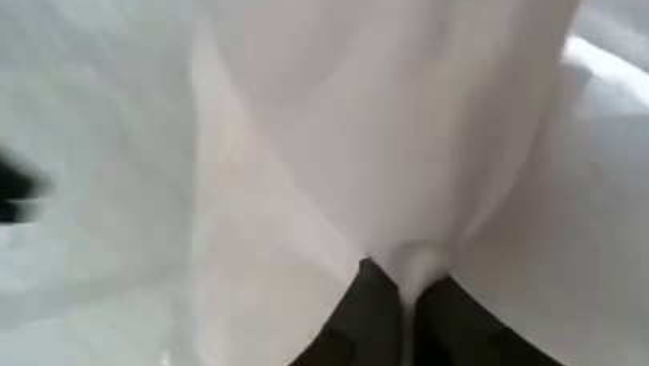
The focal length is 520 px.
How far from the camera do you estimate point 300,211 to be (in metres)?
0.182

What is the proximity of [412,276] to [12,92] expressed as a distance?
9.63 inches

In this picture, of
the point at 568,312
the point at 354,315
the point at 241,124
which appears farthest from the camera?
the point at 241,124

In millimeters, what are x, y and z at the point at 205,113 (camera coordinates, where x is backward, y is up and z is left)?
(-204, 27, 46)

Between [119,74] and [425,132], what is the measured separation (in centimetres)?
13.9

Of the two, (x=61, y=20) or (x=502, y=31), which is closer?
(x=502, y=31)

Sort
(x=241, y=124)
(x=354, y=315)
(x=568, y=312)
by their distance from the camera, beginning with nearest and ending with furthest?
(x=354, y=315), (x=568, y=312), (x=241, y=124)

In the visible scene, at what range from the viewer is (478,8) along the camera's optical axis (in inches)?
5.88

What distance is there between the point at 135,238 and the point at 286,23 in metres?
0.111

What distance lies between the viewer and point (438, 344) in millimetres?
71

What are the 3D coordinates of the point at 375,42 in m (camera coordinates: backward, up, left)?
(-0.163, 0.044, -0.016)

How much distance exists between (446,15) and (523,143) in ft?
0.144

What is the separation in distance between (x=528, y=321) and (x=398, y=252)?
0.218 ft

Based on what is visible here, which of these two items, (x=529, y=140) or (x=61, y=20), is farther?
(x=61, y=20)

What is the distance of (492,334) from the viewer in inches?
2.77

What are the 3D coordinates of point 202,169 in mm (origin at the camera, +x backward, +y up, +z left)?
(-205, 5, 47)

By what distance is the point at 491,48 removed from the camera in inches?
5.85

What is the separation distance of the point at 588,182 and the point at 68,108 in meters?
0.217

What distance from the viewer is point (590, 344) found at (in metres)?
0.141

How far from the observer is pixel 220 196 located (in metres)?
0.200

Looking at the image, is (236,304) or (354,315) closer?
(354,315)

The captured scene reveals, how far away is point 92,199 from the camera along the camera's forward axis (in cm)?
23.5

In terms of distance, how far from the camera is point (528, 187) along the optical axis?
0.148 meters
